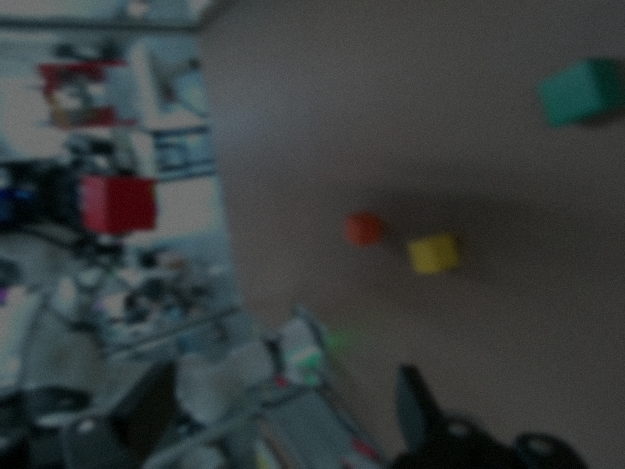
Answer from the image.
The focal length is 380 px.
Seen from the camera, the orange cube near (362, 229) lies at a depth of 73 centimetres.
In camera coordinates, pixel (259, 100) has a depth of 108 centimetres.
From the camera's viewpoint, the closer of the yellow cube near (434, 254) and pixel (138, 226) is pixel (138, 226).
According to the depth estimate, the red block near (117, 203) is 36 centimetres from the camera.
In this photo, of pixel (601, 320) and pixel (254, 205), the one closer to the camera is pixel (601, 320).
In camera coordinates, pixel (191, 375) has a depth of 95 centimetres.
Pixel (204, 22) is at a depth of 130 centimetres.
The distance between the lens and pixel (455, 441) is 10 centimetres.
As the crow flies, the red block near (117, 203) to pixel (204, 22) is 119 centimetres.
